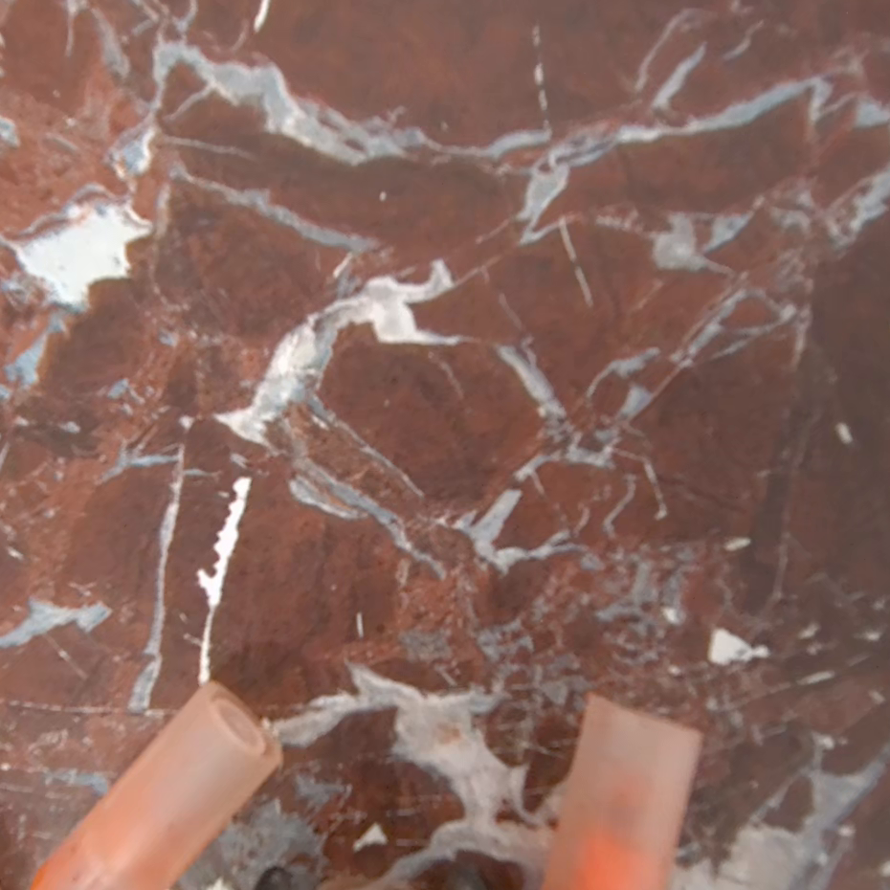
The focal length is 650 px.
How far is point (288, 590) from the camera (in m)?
0.10
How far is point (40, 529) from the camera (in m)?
0.10
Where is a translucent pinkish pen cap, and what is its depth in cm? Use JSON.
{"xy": [207, 761], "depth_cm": 8.7}
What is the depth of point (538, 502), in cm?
10.1
